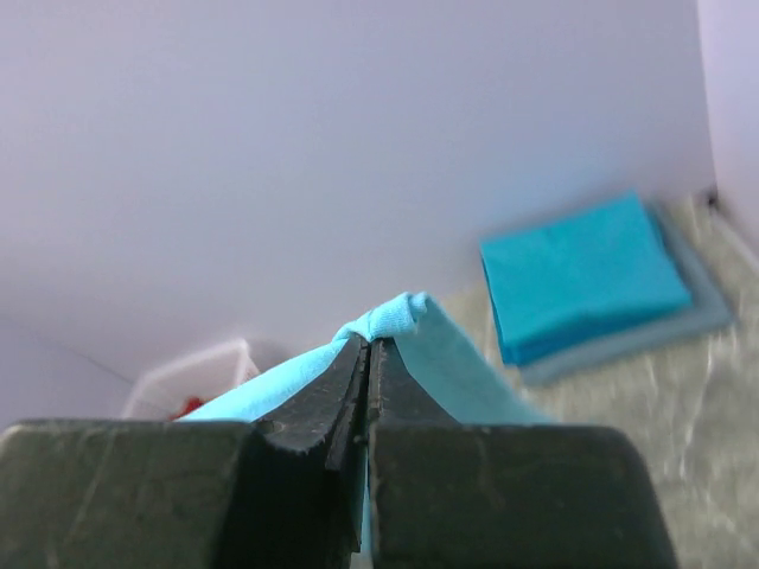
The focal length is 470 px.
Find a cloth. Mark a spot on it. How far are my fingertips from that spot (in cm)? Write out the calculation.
Where the fingertips would meet: pixel (371, 339), depth ≈ 14.9 cm
Cloth: pixel (575, 279), depth ≈ 61.2 cm
Forward = object depth - fingertip depth = 61.2 - 14.9 = 46.3 cm
Right of the fingertips ≈ 25.2 cm
Down from the fingertips ≈ -2.2 cm
Straight-line distance = √(forward² + right² + down²) = √(46.3² + 25.2² + (-2.2)²) = 52.8 cm
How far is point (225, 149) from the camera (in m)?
0.638
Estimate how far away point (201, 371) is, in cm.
99.3
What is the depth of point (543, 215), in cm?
73.1
